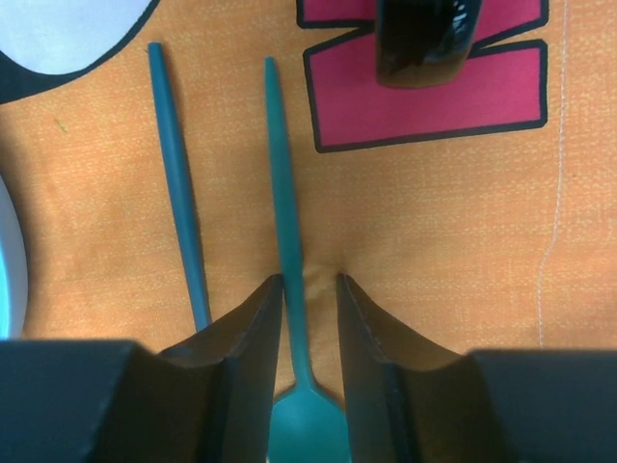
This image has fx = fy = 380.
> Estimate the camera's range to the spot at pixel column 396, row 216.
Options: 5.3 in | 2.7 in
5.3 in
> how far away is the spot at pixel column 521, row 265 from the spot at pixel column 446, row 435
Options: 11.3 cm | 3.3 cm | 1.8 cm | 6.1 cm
11.3 cm
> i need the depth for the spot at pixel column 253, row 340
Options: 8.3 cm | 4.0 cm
8.3 cm
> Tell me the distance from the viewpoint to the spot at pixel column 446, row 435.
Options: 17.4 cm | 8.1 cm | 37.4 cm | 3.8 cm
3.8 cm
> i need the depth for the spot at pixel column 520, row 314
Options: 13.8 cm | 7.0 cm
13.8 cm
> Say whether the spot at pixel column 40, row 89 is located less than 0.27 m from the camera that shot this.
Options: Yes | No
Yes
